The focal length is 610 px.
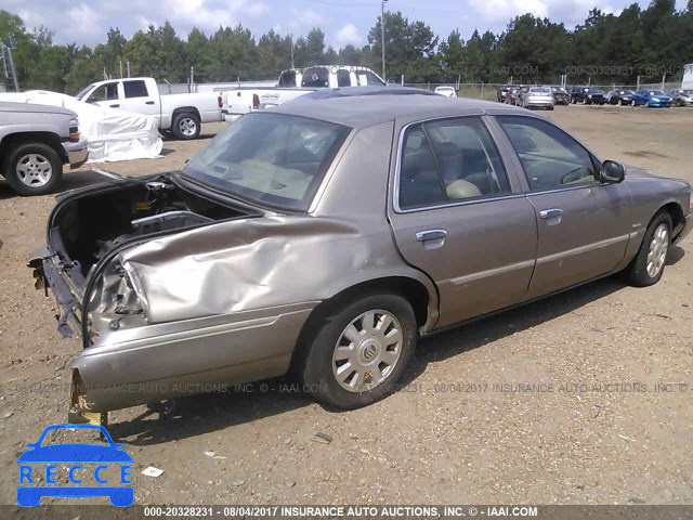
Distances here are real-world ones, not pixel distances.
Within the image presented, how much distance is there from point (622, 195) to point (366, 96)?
6.87 ft

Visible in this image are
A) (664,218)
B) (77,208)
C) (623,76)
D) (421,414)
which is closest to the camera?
(421,414)

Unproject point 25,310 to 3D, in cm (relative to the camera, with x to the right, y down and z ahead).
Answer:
(-251, 39, 476)

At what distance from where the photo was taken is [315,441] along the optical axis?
10.3 feet

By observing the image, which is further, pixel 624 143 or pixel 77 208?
pixel 624 143

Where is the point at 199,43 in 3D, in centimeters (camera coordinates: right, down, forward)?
(-1668, -2456, 6925)

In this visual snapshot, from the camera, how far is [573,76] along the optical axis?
244 ft

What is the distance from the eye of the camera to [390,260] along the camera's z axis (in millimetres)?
3268

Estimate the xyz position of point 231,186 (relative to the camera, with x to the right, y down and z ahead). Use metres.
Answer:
(-0.68, -0.43, 3.61)

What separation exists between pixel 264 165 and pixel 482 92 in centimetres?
4889

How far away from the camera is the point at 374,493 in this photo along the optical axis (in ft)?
9.11

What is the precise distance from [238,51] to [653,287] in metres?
69.6

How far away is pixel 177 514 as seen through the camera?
2645mm

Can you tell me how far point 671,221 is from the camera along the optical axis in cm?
532

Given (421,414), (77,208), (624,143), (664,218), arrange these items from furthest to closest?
(624,143) > (664,218) > (77,208) > (421,414)

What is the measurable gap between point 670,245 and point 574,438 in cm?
309

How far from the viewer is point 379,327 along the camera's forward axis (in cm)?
338

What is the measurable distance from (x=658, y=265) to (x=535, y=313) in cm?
143

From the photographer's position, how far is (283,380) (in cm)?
368

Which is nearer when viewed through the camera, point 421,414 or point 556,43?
point 421,414

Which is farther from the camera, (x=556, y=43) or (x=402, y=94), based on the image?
(x=556, y=43)

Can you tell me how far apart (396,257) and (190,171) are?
5.37 feet

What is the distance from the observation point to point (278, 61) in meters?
69.4
